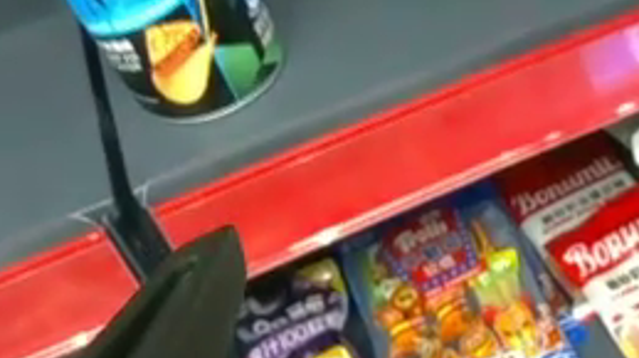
Depth of the surface at (x=546, y=314) from the viewer (inches)?

That's 26.2 inches.

Depth of the surface at (x=284, y=201) from the viewer (inches)?

That's 12.7 inches.

Depth of the surface at (x=159, y=166) from the viewer (inches)?

That's 13.1 inches.

Depth of the surface at (x=326, y=171) from the viewer (inches)?

That's 12.6 inches.

Depth of the surface at (x=511, y=40) from the viewer (inches)?

That's 12.7 inches.

Depth of the surface at (x=534, y=30) from the viewer (inches)?

That's 12.7 inches.

